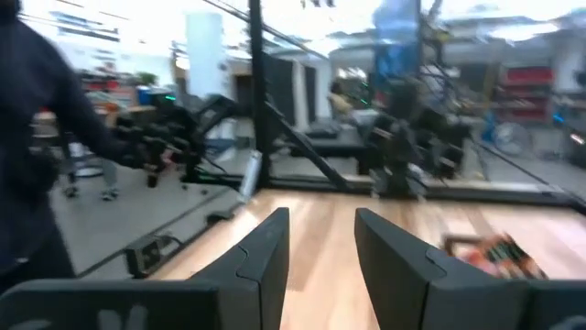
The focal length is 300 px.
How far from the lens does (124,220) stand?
2813mm

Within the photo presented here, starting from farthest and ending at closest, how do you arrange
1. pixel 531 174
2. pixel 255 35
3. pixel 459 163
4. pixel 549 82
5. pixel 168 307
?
1. pixel 549 82
2. pixel 531 174
3. pixel 255 35
4. pixel 459 163
5. pixel 168 307

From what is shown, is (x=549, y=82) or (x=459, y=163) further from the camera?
(x=549, y=82)

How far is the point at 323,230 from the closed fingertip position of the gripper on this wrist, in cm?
48.3

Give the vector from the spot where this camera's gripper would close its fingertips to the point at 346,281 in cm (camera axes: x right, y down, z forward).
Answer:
(6.5, 14.3, 30.9)

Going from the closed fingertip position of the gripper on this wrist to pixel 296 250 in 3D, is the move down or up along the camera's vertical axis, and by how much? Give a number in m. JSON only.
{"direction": "down", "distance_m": 0.123}

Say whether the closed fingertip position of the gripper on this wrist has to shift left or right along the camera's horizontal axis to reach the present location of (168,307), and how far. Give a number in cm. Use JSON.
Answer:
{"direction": "left", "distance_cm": 2.6}

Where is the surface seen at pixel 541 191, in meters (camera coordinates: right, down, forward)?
(0.591, 0.057, 0.698)

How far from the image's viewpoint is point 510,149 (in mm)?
4562

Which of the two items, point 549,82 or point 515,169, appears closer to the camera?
point 515,169

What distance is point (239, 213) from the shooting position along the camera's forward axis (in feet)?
2.209

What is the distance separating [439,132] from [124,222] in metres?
2.955

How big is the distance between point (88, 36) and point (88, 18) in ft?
0.765

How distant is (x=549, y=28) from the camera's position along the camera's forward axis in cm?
413.6

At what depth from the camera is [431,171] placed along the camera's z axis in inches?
20.57

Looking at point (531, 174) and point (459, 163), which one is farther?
point (531, 174)

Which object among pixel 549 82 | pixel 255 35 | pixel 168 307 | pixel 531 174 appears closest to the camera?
pixel 168 307

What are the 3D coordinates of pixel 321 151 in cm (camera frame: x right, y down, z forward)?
(11.1, -6.1, 116.6)

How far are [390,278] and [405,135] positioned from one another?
1.617ft

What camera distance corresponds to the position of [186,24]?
4.135 metres

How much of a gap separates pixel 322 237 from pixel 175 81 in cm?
485.6

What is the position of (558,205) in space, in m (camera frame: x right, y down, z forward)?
(0.573, 0.083, 0.633)

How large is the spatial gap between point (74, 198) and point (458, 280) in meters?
4.282

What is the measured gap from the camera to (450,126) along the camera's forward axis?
54.8cm

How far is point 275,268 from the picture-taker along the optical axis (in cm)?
7.3

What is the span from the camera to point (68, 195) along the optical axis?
3514mm

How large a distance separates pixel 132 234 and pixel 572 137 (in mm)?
5601
